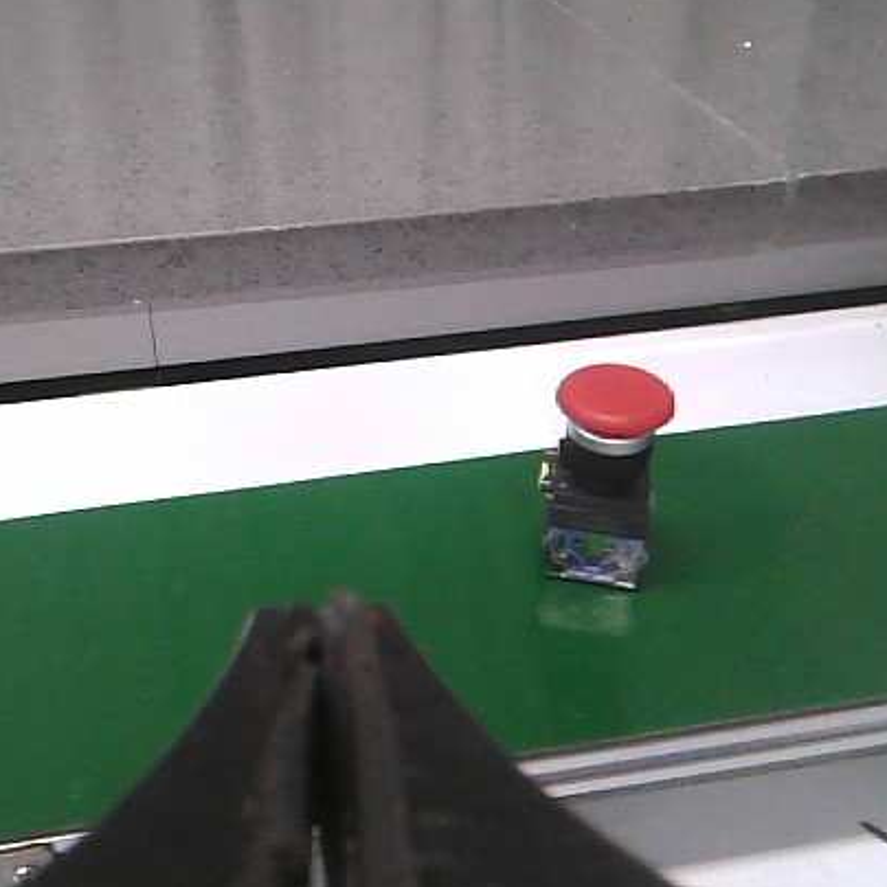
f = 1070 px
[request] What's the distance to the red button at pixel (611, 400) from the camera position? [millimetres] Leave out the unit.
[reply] 369
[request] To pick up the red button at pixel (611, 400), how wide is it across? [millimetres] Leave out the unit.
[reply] 38
